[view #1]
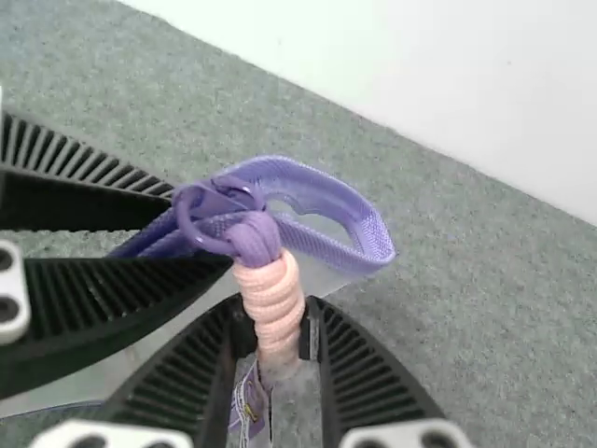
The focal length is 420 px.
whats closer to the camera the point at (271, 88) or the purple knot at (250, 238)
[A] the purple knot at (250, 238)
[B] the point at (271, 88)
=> A
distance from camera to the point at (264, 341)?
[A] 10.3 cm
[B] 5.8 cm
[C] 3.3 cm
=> A
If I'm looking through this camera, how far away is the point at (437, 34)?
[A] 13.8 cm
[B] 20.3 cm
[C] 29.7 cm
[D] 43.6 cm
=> D
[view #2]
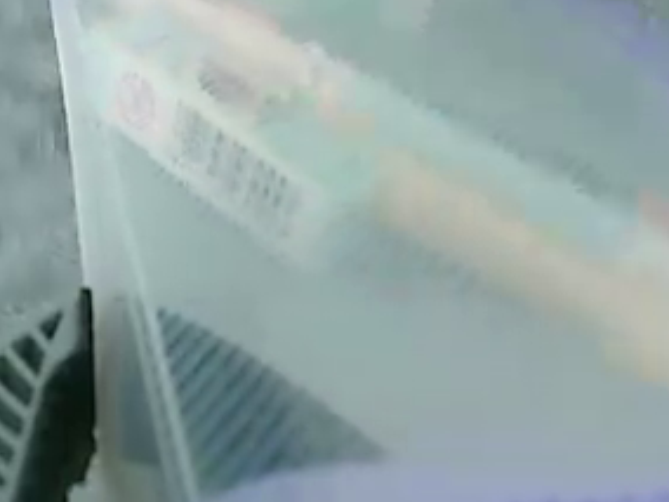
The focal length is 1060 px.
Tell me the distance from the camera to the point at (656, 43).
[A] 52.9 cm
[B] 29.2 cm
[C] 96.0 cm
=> B
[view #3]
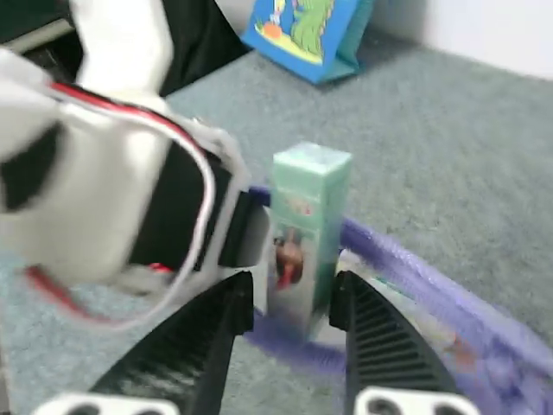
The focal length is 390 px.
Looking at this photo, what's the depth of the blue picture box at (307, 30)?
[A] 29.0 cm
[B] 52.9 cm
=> B
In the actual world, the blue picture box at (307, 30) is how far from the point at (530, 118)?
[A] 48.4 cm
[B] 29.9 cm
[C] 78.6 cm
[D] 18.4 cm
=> B
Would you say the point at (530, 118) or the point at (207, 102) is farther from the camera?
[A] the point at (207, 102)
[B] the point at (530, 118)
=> A
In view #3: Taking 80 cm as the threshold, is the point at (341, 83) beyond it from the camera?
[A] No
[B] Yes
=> A
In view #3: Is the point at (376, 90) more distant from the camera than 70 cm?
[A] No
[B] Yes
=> A
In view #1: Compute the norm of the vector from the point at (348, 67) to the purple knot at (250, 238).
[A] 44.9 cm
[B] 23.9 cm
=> A
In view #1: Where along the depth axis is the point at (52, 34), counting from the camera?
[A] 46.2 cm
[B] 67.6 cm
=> A
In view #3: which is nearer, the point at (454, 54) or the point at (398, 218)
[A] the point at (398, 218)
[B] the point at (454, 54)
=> A
